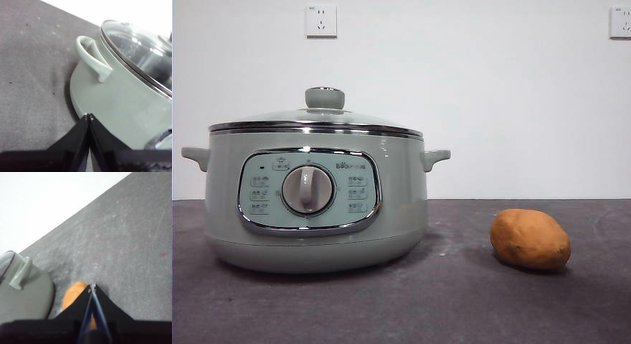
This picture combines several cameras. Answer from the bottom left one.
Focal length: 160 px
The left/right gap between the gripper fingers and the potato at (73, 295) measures 29 mm left.
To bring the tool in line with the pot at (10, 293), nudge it left.
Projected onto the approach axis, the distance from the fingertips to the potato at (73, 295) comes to 96 mm.
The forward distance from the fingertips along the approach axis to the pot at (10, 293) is 145 mm.
